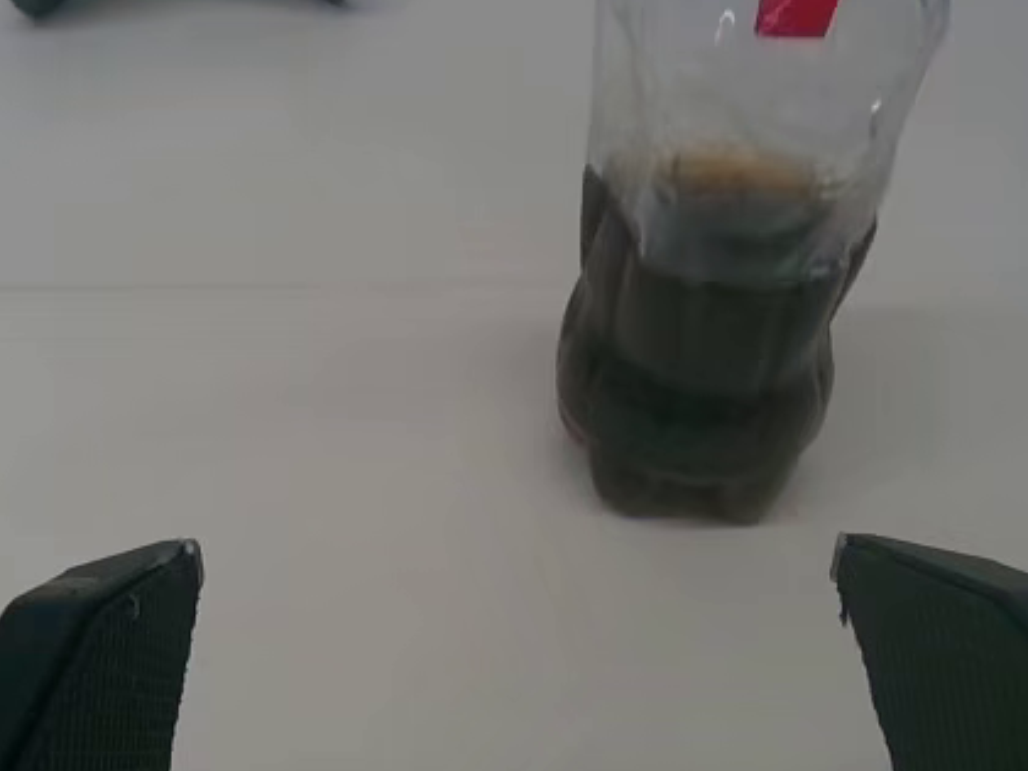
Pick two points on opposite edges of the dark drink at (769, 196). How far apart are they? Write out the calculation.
True size ≈ 5.9 cm
Edges: (584, 177), (881, 208)
Size in the image = √((881 - 584)² + (208 - 177)²) = 299 px
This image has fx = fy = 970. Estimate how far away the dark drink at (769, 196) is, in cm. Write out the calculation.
Depth = focal length · true size / size in the image = 970 · 5.9 / 299 = 19.1 cm
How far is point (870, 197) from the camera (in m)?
0.18
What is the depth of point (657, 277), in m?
0.19
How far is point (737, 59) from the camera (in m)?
0.16
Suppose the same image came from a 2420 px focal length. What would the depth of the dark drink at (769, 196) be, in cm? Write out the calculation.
Depth = focal length · true size / size in the image = 2420 · 5.9 / 299 = 47.8 cm
